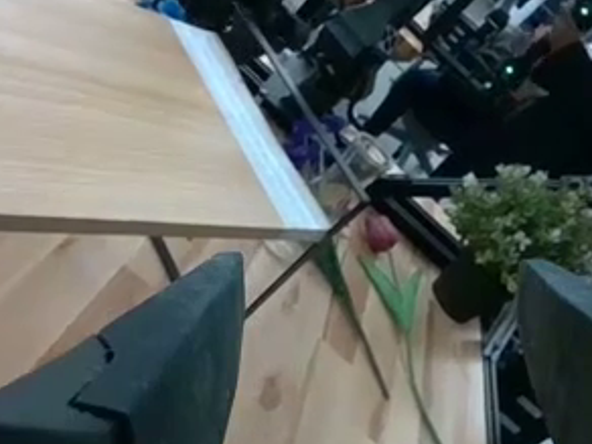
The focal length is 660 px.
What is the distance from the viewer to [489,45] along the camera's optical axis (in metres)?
2.256

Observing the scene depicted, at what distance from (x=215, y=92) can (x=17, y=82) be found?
0.522ft

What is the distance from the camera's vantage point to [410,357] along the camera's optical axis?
70.6cm

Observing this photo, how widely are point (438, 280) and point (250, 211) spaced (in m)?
0.509

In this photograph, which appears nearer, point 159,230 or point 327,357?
point 159,230

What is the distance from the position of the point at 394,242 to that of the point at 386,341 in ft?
0.518

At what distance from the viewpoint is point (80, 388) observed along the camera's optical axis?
2.57 inches

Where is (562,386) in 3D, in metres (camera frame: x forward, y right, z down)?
(0.090, 0.037, 0.022)

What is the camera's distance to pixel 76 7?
1.334ft

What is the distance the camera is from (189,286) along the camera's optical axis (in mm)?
93

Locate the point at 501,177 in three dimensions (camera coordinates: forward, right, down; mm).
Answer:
(775, 247, -54)

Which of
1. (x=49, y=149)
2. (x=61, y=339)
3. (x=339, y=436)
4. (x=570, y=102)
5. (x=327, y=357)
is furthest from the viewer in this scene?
(x=570, y=102)

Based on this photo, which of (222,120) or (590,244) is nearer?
(222,120)

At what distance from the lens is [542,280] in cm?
9.5

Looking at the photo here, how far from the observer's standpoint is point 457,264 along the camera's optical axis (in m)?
0.826

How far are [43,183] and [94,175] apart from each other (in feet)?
0.098

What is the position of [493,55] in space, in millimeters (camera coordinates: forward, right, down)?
(2183, 678, -569)

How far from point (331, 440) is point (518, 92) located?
1.716 metres

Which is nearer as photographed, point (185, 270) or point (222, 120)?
point (222, 120)

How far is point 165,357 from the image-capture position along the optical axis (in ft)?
0.234

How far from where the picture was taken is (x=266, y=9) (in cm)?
60.2

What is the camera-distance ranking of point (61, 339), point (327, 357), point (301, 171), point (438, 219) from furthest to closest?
point (438, 219) → point (301, 171) → point (327, 357) → point (61, 339)

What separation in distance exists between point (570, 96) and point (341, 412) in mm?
1503
